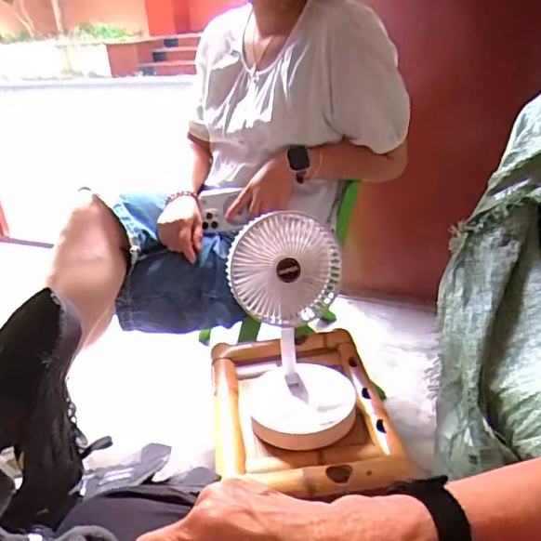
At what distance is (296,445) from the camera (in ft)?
2.556

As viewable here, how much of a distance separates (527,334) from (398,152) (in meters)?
0.511

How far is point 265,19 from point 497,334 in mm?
784

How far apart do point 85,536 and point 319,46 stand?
789 mm

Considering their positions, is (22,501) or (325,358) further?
(325,358)

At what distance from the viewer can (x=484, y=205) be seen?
0.803m

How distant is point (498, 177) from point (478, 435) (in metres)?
0.379

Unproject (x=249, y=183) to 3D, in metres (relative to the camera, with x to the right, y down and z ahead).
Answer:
(-0.040, -0.164, 1.036)

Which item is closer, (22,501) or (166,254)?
(22,501)

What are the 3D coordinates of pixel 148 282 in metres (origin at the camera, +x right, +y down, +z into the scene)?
(-0.229, 0.022, 1.027)

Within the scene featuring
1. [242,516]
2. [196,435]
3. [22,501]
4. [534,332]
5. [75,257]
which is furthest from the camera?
[196,435]

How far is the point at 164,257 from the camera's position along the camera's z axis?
40.71 inches

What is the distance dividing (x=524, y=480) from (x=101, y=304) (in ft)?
2.681

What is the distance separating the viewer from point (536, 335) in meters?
0.657

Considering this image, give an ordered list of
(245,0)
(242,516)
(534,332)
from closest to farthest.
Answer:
(242,516)
(534,332)
(245,0)

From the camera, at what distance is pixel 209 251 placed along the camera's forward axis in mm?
1077

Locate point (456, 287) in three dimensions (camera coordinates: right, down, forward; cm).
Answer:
(25.6, 2.4, 75.2)

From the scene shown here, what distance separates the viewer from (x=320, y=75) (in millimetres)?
927

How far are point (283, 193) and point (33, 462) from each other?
691mm

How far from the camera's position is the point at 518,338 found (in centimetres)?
67.4

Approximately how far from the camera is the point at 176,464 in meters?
1.582

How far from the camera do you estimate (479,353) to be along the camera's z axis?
65.6 centimetres
